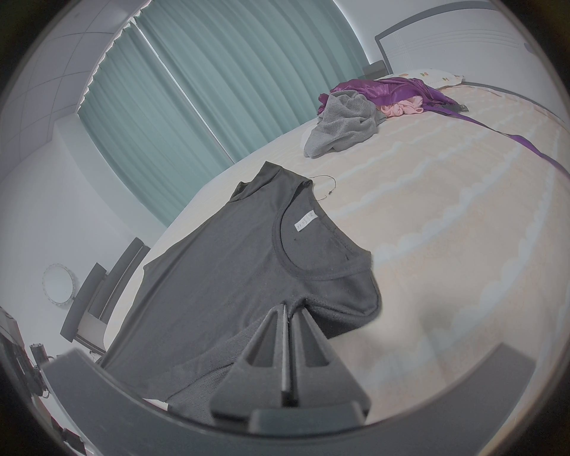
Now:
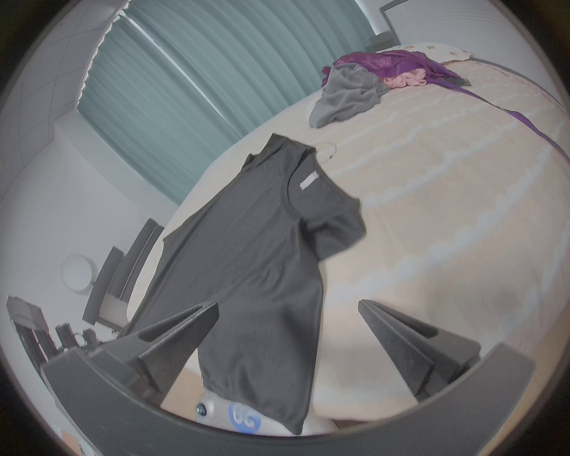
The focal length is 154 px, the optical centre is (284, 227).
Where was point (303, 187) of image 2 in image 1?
[298, 228]
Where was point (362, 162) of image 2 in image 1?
[368, 201]
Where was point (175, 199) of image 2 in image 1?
[164, 221]
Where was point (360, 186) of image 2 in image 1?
[369, 232]
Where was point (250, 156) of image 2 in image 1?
[241, 184]
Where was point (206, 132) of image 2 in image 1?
[200, 155]
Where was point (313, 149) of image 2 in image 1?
[310, 181]
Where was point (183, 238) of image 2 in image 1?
[164, 270]
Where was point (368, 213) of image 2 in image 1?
[381, 270]
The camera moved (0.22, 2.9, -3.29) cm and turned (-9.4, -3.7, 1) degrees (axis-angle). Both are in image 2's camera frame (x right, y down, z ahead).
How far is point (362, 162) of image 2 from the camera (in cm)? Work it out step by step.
Same point in image 1: (368, 201)
Lens distortion: too large to triangulate
Depth by eye ≈ 18.3 cm
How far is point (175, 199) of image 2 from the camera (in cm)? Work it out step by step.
Same point in image 1: (164, 221)
Lens distortion: too large to triangulate
Depth by eye ≈ 222.4 cm
